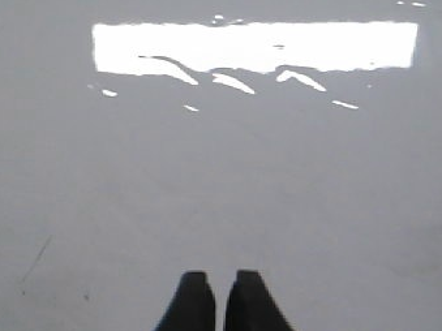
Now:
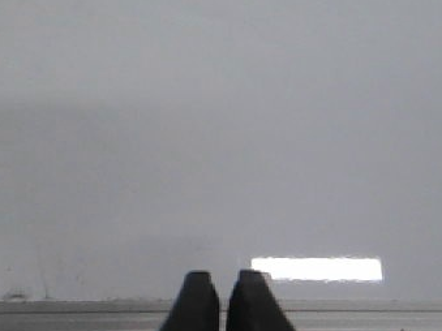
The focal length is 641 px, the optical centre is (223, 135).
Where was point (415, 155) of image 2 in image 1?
out of view
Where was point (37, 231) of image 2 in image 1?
out of view
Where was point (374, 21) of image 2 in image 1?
out of view
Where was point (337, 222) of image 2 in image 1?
out of view
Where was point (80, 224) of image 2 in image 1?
out of view
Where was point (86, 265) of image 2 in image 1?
out of view
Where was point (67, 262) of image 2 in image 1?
out of view
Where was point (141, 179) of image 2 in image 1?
out of view
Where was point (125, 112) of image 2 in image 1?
out of view
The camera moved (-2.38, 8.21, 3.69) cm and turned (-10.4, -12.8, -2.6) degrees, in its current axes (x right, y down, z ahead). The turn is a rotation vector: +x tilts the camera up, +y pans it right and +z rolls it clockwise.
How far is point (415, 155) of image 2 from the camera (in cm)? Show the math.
Match in image 1: out of view, so can't triangulate
Estimated depth ≈ 18.0 cm
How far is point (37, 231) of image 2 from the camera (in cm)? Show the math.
Match in image 1: out of view, so can't triangulate
Estimated depth ≈ 17.9 cm
